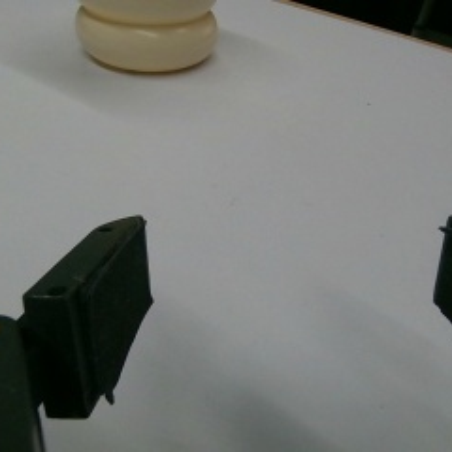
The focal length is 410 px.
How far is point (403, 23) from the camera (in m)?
1.692
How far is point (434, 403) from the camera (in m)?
0.137
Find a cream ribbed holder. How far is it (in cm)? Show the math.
Position in the image: (142, 34)
Endpoints: (78, 35), (215, 35)
Size in the image = 215 - 78 = 137 px
Physical size ≈ 9.5 cm
Depth = focal length · physical size / size in the image = 410 · 9.5 / 137 = 28.4 cm
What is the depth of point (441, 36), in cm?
156.1
